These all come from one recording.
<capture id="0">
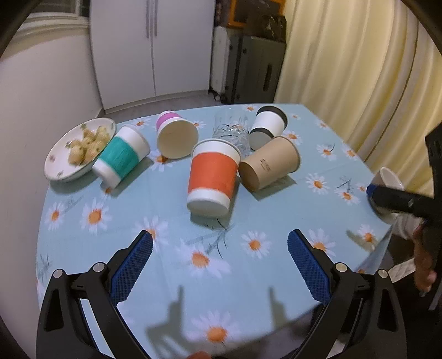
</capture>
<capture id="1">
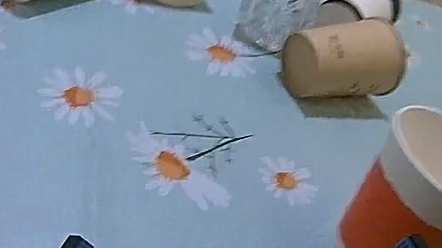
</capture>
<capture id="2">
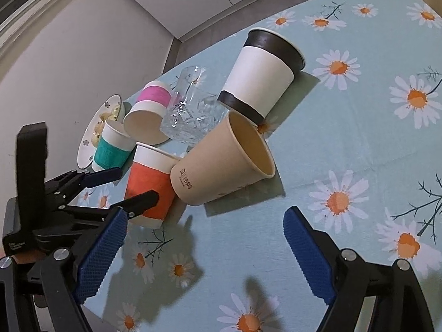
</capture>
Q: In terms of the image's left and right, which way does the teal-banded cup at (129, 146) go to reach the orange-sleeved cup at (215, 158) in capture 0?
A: right
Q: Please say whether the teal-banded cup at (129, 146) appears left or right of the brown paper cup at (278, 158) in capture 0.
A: left
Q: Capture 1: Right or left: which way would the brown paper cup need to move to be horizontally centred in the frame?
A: left
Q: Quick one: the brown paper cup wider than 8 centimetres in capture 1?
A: no
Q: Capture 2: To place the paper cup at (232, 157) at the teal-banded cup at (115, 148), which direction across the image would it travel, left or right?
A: left
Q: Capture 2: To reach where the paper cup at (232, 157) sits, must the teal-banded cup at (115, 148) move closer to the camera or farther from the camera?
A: closer
